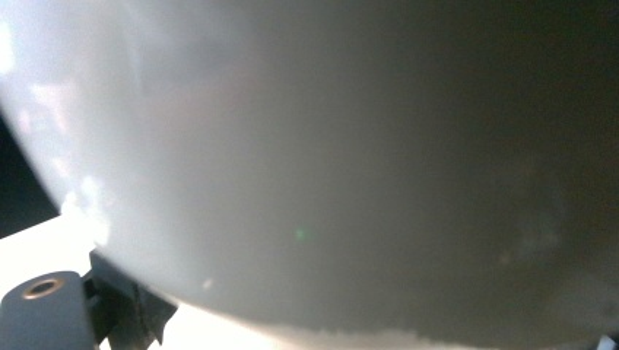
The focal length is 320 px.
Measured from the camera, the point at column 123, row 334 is 7.3cm away.
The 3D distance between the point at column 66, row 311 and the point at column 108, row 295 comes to 1.1cm.
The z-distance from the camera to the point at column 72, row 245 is 32.8cm.
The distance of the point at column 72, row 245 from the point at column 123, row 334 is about 32.8cm.
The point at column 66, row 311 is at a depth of 6.0cm.
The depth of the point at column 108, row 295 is 7.1cm.
